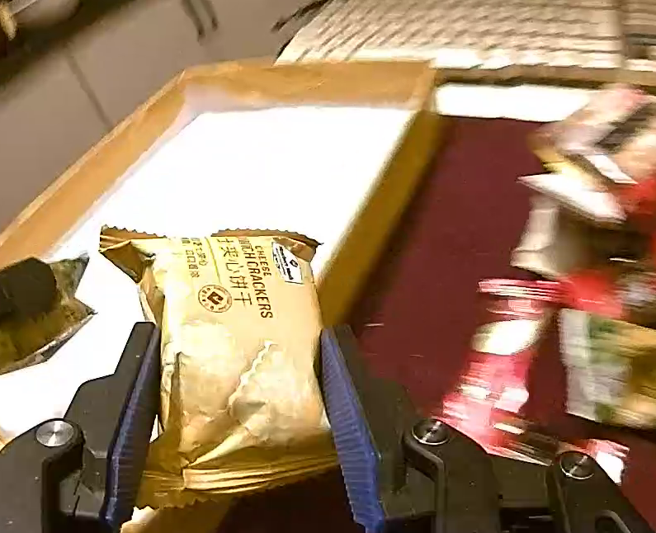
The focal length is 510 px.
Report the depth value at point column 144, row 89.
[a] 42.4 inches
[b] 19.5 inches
a
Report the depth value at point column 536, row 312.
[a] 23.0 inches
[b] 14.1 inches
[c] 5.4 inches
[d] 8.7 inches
d
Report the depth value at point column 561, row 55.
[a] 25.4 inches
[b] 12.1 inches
b
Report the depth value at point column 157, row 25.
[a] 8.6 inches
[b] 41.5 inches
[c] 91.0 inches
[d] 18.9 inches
b
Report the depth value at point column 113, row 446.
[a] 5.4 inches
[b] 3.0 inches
b
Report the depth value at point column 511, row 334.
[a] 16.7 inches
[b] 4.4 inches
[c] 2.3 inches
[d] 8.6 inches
d
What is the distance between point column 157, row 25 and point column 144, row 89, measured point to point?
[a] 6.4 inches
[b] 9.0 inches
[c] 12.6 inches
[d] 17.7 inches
a
